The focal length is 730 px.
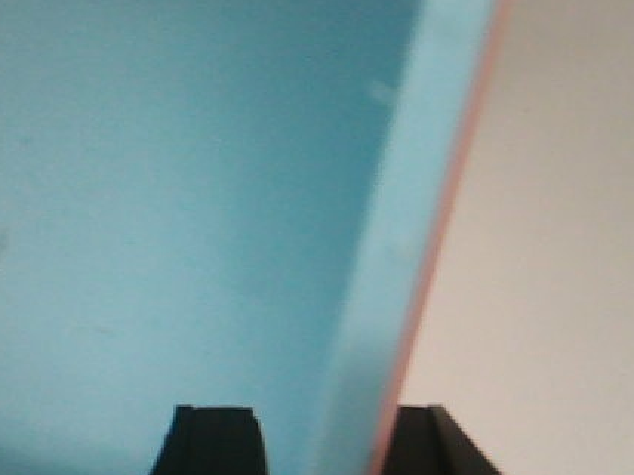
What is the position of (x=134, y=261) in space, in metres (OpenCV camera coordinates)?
(-0.046, 0.006, 0.184)

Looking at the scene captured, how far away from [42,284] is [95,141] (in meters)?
0.04

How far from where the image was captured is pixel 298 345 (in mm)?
198

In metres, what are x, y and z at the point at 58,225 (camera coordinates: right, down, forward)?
(-0.065, -0.003, 0.186)

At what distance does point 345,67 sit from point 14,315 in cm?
10.8

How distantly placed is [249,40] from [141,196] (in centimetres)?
4.7

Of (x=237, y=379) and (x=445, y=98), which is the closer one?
(x=445, y=98)

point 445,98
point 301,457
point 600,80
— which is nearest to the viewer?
point 445,98

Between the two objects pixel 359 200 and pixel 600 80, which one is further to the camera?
pixel 359 200

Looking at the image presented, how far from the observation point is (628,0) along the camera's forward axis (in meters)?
0.17

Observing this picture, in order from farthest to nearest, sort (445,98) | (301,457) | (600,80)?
(301,457) → (600,80) → (445,98)

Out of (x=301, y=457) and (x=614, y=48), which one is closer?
(x=614, y=48)

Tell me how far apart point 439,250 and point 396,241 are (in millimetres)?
13

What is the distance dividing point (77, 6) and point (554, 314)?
0.14m

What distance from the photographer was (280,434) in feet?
0.66

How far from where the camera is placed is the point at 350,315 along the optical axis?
19.9 centimetres

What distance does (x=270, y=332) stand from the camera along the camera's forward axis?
0.20 metres

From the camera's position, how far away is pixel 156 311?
187mm

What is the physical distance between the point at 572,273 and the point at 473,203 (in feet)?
0.10

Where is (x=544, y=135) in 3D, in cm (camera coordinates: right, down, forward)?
(5.6, -2.5, 18.1)

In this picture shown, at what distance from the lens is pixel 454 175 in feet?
0.64

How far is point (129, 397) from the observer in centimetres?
19.7

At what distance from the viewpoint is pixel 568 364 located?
18.7cm
